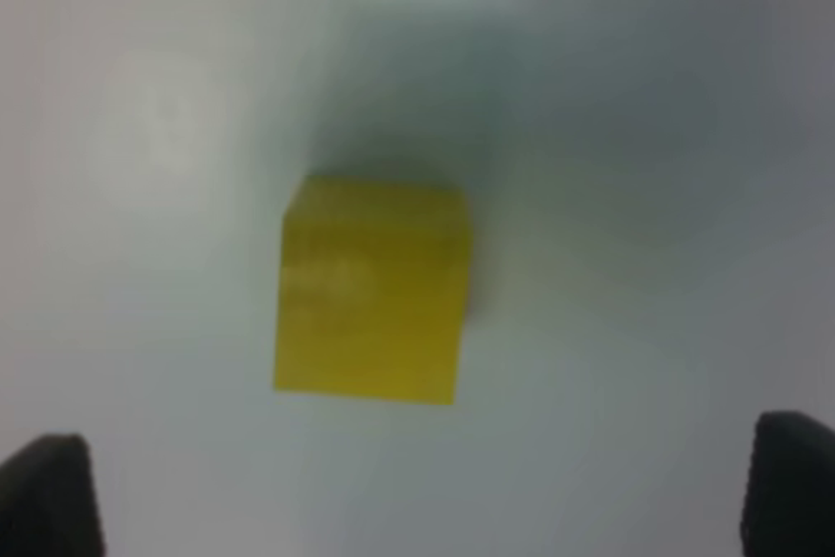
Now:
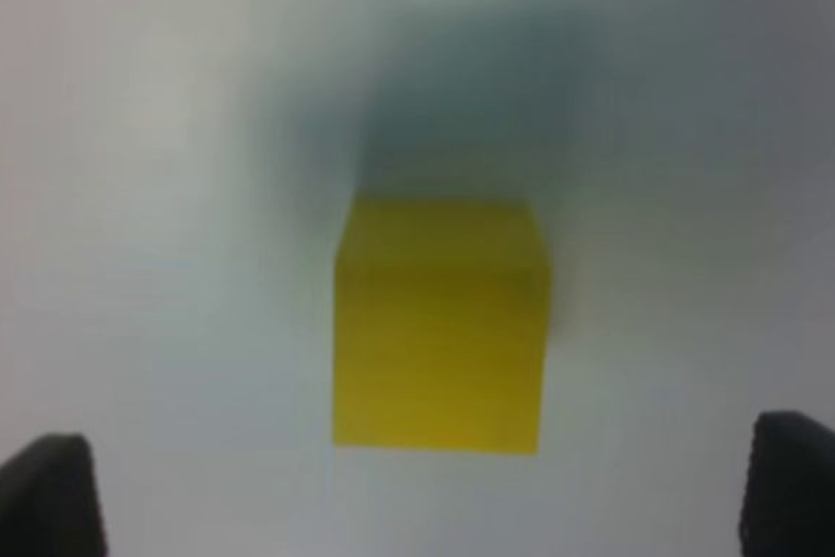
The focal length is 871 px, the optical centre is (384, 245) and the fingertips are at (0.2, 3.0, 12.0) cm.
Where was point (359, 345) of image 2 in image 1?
[301, 297]
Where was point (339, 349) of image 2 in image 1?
[283, 299]
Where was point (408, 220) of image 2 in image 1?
[351, 194]
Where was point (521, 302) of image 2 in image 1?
[444, 266]
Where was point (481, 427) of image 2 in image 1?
[404, 377]
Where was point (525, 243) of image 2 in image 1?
[450, 218]
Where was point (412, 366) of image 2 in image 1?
[347, 319]
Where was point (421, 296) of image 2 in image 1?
[357, 255]
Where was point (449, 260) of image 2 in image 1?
[383, 225]
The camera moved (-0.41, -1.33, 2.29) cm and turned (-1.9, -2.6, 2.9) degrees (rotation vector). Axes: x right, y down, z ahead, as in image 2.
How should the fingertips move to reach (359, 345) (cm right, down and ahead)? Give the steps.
Same point in image 1: (301, 297)
Lens distortion: small
Without the rotation = (301, 297) rotated by (1.9, 2.6, -2.9) degrees = (343, 271)
Parallax in y = 271 - 345 = -74 px
Pixels from centre = 271 - 245 = 26 px
Depth = (focal length · move down - pixels from centre · move ahead) / parallax = (871 · (-1.33) - 26 · 2.29) / (-74) = (-1158.43 - 59.54) / (-74) = -1217.97 / (-74) = 16.5 cm
Right of the camera = (x - centre x) · depth / focal length = (359 - 384) · 16.5 / 871 = -0.5 cm
Down from the camera = (y - centre y) · depth / focal length = (345 - 245) · 16.5 / 871 = 1.9 cm
From the fingertips = (right, down, depth) - fingertips = (-0.5, 1.9, 16.5) - (0.2, 3.0, 12.0) = (-0.7, -1.1, 4.5) cm
Would the fingertips close on that exact spot? no
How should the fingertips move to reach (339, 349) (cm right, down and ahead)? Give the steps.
Same point in image 1: (283, 299)
Lens distortion: small
Without the rotation = (283, 299) rotated by (1.9, 2.6, -2.9) degrees = (325, 274)
Parallax in y = 274 - 349 = -75 px
Pixels from centre = 274 - 245 = 29 px
Depth = (focal length · move down - pixels from centre · move ahead) / parallax = (871 · (-1.33) - 29 · 2.29) / (-75) = (-1158.43 - 66.41) / (-75) = -1224.84 / (-75) = 16.3 cm
Right of the camera = (x - centre x) · depth / focal length = (339 - 384) · 16.3 / 871 = -0.8 cm
Down from the camera = (y - centre y) · depth / focal length = (349 - 245) · 16.3 / 871 = 1.9 cm
From the fingertips = (right, down, depth) - fingertips = (-0.8, 1.9, 16.3) - (0.2, 3.0, 12.0) = (-1.0, -1.1, 4.3) cm
Would the fingertips close on that exact spot? no
